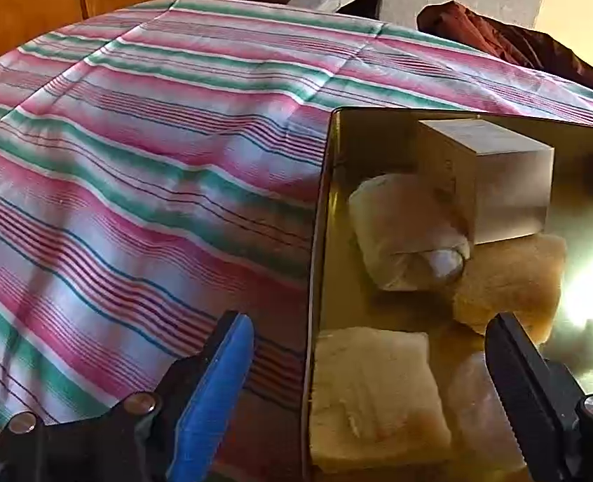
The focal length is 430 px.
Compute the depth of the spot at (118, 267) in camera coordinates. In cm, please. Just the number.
26.5
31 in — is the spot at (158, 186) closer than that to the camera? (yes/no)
yes
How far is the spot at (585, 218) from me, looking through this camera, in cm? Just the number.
27.1
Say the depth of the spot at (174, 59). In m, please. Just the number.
0.461
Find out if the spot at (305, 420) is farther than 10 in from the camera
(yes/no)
no
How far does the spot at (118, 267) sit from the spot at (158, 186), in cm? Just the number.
7.8
